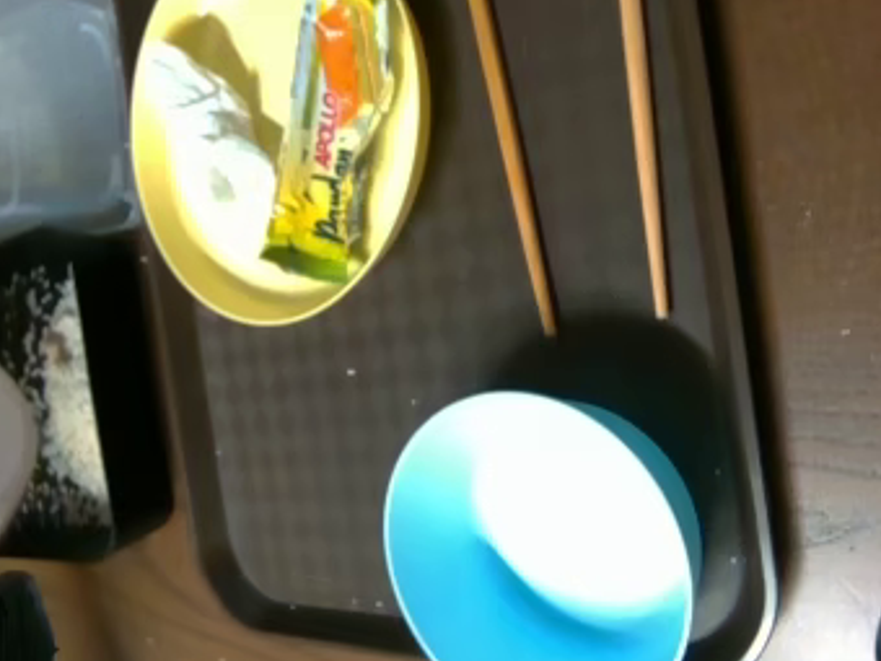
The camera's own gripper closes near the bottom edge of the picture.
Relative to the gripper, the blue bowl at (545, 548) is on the right.
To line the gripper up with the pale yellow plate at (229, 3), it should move 0.107 metres to the left and 0.048 metres up.
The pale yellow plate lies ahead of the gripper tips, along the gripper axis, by 0.356 metres.
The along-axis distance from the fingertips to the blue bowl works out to 0.195 metres.
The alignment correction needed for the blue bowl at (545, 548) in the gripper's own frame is 0.037 metres to the right and 0.143 metres down.
